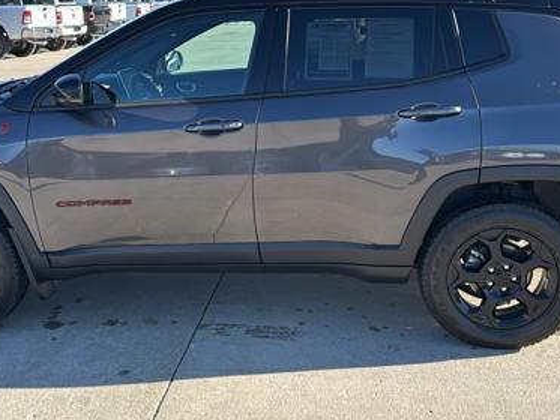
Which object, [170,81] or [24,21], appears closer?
[170,81]

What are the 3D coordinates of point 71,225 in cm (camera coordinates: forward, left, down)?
(360, 105, 8)

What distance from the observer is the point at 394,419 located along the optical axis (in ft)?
10.0

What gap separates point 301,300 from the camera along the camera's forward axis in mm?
4216

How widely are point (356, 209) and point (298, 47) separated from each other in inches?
33.2

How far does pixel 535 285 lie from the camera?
4.15 metres

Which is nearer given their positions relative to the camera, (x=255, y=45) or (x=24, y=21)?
(x=255, y=45)

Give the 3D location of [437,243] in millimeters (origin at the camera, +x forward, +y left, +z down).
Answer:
(3538, -770, 164)

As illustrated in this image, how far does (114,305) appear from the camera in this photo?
4183 mm

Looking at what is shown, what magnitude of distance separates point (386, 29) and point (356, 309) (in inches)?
61.9

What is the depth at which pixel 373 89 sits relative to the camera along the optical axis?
3.42 meters

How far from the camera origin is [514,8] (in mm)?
3451

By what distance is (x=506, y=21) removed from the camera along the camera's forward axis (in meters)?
3.45

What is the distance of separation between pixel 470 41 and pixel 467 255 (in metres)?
1.05

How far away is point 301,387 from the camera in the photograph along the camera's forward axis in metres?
3.30

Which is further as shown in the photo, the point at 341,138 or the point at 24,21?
the point at 24,21

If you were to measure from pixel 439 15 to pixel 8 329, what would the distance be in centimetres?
278

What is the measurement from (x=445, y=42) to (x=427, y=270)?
1.11 metres

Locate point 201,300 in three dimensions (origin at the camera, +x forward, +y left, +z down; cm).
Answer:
(422, 46, 53)

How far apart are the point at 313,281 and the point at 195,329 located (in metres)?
0.93

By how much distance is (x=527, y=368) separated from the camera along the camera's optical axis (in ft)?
11.4
